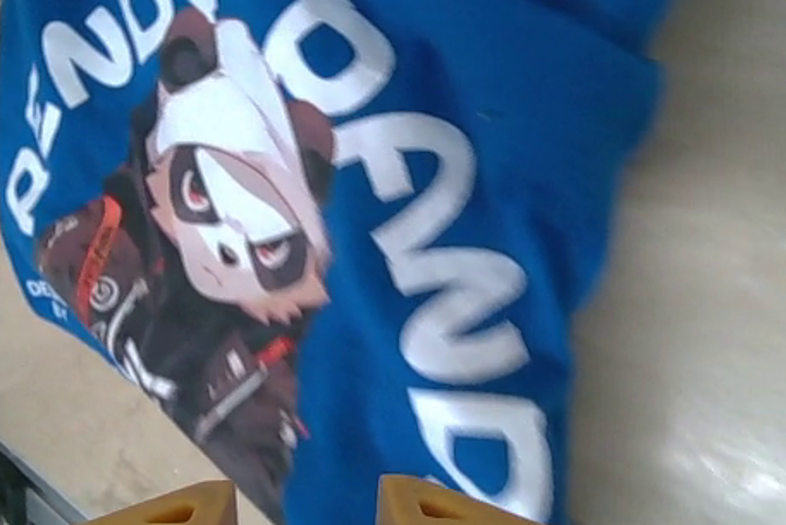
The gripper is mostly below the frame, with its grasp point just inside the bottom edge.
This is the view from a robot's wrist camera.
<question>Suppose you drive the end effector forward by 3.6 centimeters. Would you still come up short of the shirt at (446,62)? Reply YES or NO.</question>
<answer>YES.</answer>
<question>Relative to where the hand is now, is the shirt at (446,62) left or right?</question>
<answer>Right.</answer>
